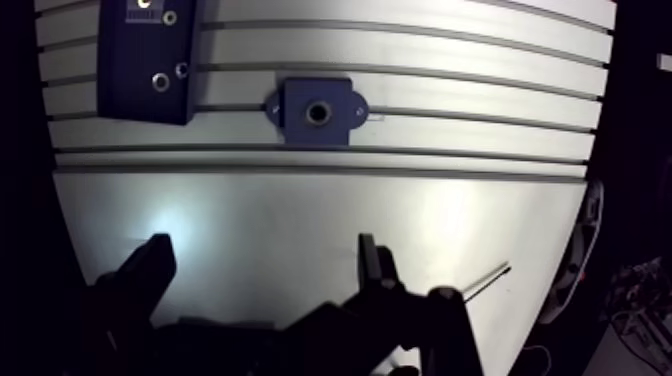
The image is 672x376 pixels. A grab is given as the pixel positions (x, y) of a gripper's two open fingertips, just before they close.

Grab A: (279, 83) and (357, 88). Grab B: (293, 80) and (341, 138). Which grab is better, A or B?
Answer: A

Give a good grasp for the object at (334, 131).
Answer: [[278, 108], [356, 109]]

